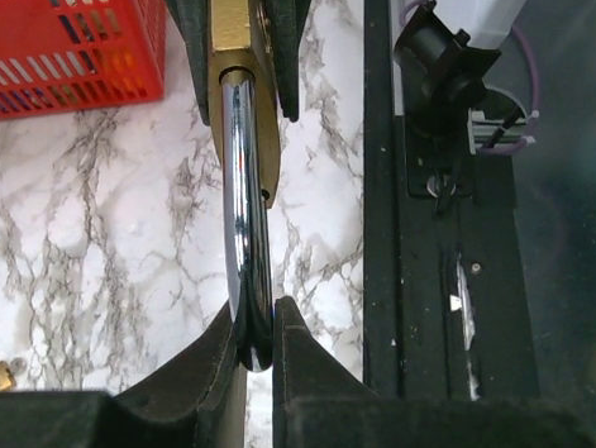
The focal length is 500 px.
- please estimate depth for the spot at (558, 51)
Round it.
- The spot at (558, 51) sits about 63 centimeters away.
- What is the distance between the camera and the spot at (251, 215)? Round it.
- The spot at (251, 215) sits about 11 centimeters away.
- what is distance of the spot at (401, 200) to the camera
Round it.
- Looks like 55 centimeters.
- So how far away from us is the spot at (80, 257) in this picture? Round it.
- Approximately 54 centimeters.
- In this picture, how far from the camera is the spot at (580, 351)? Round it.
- Maybe 47 centimeters.
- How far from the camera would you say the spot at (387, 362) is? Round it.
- It's about 48 centimeters away.
